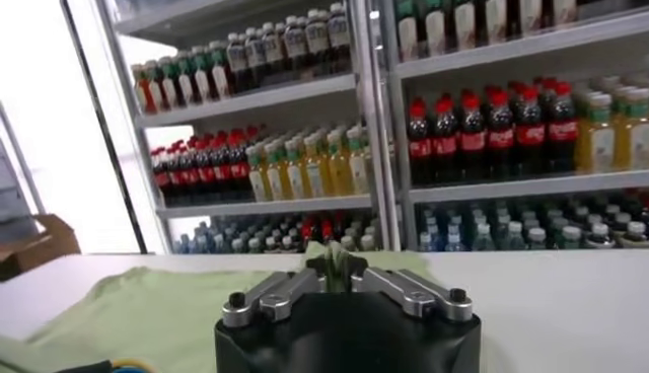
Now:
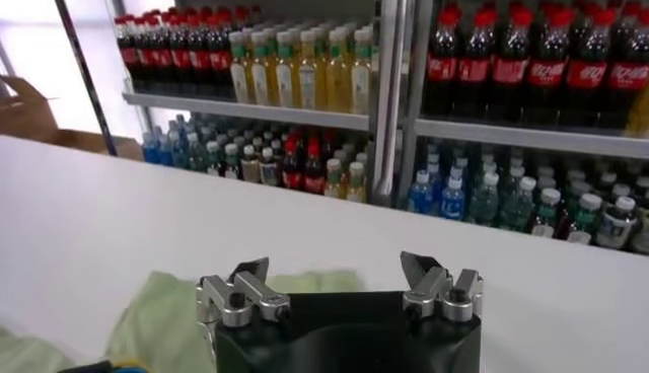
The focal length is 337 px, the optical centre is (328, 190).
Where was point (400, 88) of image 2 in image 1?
[390, 167]
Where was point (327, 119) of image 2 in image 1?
[335, 202]
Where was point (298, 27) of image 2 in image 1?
[300, 135]
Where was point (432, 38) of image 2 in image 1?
[408, 126]
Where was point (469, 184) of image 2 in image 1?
[467, 238]
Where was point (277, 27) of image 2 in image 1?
[283, 138]
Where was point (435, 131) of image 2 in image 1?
[428, 197]
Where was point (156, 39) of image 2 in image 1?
[185, 161]
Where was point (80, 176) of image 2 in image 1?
[163, 270]
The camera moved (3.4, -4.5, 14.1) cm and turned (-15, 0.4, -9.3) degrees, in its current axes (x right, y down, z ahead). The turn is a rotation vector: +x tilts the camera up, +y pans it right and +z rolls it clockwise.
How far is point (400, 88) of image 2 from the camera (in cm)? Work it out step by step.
In image 1: (390, 167)
Lens distortion: small
Corrected for the turn = (390, 167) rotated by (15, -0.4, 9.3) degrees = (401, 86)
Shift in y = 86 - 88 = -2 px, too small to triangulate
Estimated depth ≈ 72.0 cm
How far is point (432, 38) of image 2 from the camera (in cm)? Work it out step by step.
In image 1: (408, 126)
Lens distortion: small
Corrected for the turn = (408, 126) rotated by (15, -0.4, 9.3) degrees = (430, 44)
Shift in y = 44 - 38 = 6 px, too small to triangulate
Estimated depth ≈ 74.0 cm
